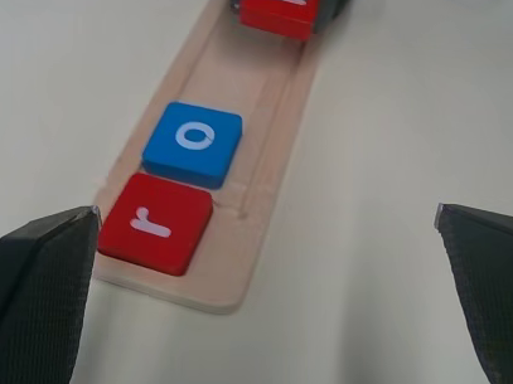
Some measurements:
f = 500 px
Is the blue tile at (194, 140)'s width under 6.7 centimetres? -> yep
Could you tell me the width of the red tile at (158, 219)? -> About 3 centimetres, judging by the image.
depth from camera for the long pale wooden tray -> Around 23 centimetres.
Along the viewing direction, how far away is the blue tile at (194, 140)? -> I'd say 19 centimetres.
